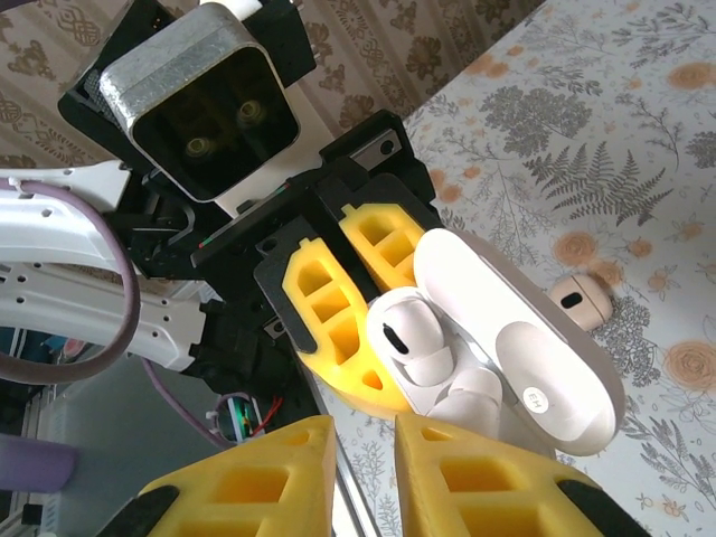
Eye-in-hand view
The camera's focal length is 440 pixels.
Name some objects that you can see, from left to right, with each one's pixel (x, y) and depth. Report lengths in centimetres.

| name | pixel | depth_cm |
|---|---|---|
| white wireless earbud | [403, 328] | 10.3 |
| white wireless earbud | [473, 401] | 9.2 |

